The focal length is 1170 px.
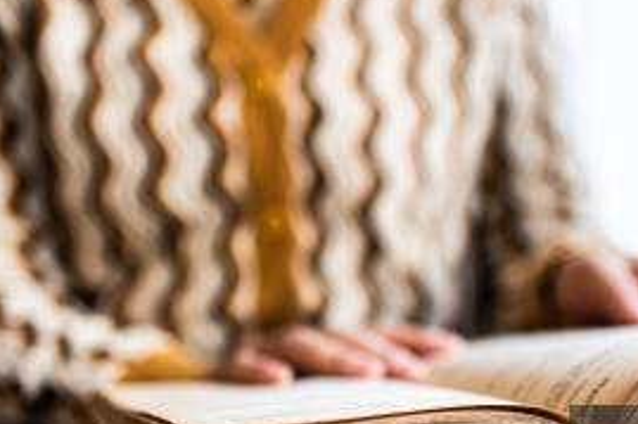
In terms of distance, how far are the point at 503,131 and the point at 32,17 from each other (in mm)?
407

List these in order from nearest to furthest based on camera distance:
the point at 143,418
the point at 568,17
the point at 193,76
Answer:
the point at 143,418 → the point at 193,76 → the point at 568,17

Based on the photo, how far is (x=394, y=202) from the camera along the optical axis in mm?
983

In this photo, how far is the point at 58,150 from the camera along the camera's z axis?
0.95 meters

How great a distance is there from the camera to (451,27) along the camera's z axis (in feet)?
3.31

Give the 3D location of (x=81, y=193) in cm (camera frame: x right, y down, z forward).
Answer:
(-19, -1, 95)

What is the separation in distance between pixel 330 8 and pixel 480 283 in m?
0.30

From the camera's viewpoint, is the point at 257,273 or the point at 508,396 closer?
the point at 508,396

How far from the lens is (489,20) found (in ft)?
3.35

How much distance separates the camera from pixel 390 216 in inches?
38.8

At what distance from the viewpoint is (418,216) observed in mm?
1013

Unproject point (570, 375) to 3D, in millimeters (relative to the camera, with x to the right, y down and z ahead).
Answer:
(103, 67, 470)

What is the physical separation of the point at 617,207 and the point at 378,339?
64 cm

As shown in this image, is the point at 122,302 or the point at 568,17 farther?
the point at 568,17

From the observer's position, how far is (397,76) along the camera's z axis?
38.6 inches

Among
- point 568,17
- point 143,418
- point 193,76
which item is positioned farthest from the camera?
point 568,17

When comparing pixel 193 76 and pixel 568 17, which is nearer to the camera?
pixel 193 76

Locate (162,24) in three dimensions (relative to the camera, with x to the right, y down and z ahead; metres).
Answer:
(-0.12, -0.14, 0.94)

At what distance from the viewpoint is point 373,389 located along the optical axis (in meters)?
0.49

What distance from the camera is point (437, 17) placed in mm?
1004

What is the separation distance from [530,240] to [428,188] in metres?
0.10

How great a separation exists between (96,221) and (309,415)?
0.60m

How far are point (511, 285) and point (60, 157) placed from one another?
1.21ft
